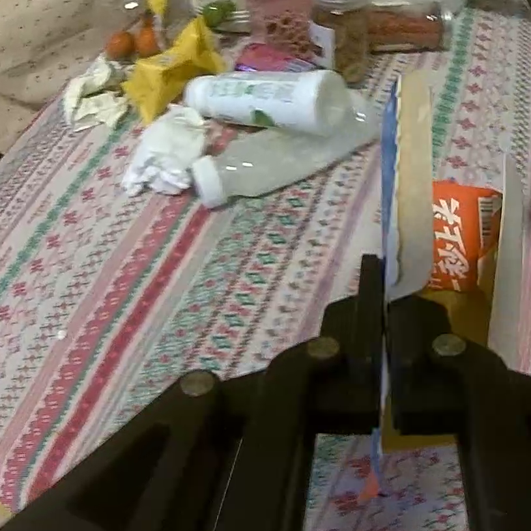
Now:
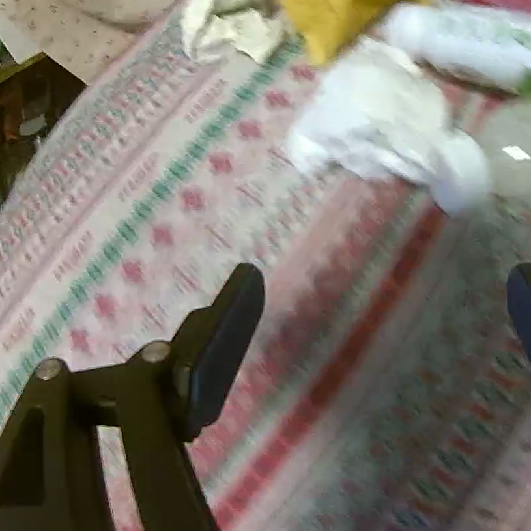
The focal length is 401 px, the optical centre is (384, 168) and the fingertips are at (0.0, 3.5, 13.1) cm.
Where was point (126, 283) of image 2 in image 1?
[32, 273]
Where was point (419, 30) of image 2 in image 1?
[201, 94]
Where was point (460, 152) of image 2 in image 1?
[203, 168]
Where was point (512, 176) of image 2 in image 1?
[238, 179]
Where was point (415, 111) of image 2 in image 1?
[182, 147]
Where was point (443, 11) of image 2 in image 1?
[216, 78]
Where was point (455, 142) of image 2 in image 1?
[200, 162]
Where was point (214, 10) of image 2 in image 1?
[82, 94]
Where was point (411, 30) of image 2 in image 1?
[197, 94]
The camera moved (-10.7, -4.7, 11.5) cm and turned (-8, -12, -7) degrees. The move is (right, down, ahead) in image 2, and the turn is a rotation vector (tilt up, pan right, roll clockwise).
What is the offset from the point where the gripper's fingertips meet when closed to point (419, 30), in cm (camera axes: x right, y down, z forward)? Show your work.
Match in image 1: (201, 94)
Lens distortion: too large to triangulate
Estimated depth ≈ 23.8 cm
Right of the camera ≈ 2.1 cm
Down from the camera ≈ -8.5 cm
From the fingertips = (right, down, depth) − fingertips = (2.1, -8.5, 23.8) − (0.0, 3.5, 13.1) = (2.1, -12.0, 10.7) cm
If I closed now, would that point be between the fingertips? no
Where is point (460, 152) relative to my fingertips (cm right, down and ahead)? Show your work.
Match in image 1: (203, 168)
Lens distortion: too large to triangulate
Estimated depth ≈ 18.0 cm
Right of the camera = (x − centre x) × depth / focal length = (460 − 384) × 18.0 / 401 = 3.4 cm
Down from the camera = (y − centre y) × depth / focal length = (152 − 168) × 18.0 / 401 = -0.7 cm
From the fingertips = (right, down, depth) − fingertips = (3.4, -0.7, 18.0) − (0.0, 3.5, 13.1) = (3.4, -4.2, 4.9) cm
If I closed now, would that point be between the fingertips? no
